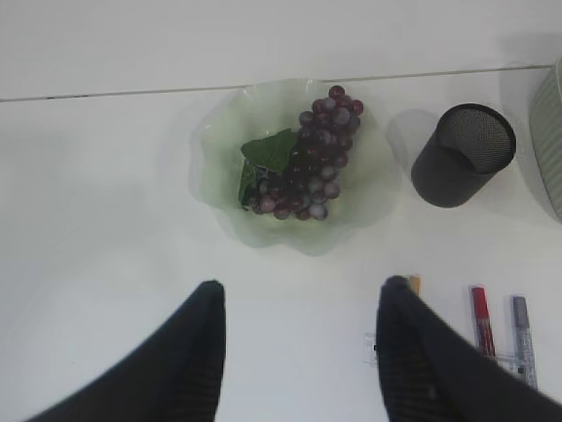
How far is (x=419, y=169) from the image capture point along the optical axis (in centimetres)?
56.0

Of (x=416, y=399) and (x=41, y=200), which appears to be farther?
(x=41, y=200)

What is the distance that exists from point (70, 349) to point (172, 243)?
0.484ft

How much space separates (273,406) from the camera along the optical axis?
1.631 feet

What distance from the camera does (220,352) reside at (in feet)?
0.378

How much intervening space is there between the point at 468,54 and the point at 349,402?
0.481 metres

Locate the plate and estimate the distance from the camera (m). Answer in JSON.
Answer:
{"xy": [215, 154], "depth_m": 0.544}

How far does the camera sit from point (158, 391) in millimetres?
74

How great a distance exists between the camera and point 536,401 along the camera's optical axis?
7.1cm

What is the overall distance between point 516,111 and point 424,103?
122mm

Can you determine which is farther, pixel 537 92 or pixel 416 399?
pixel 537 92

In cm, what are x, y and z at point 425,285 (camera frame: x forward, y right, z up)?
(54.2, 16.2, -8.3)

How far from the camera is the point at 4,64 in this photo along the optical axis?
2.080 ft

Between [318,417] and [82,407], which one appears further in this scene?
[318,417]

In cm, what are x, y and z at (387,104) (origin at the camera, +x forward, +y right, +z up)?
(62.5, 14.0, 14.0)

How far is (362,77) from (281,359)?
375 mm

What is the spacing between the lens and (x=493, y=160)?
0.530 m

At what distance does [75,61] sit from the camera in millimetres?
638
